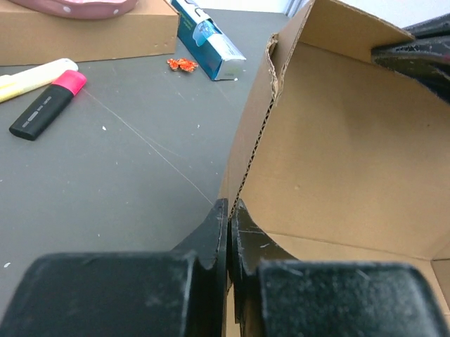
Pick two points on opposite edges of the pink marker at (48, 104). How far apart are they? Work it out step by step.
True size ≈ 2.7 cm
Edges: (39, 96), (58, 114)
Apparent size = √((58 - 39)² + (114 - 96)²) = 26 px
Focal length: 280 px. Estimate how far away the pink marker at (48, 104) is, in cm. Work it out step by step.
Distance from the camera = focal length · true size / apparent size = 280 · 2.7 / 26 = 29.1 cm
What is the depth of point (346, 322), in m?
0.029
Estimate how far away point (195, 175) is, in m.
0.306
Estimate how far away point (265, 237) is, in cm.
9.1
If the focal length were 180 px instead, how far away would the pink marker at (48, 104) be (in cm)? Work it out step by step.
Distance from the camera = focal length · true size / apparent size = 180 · 2.7 / 26 = 18.7 cm
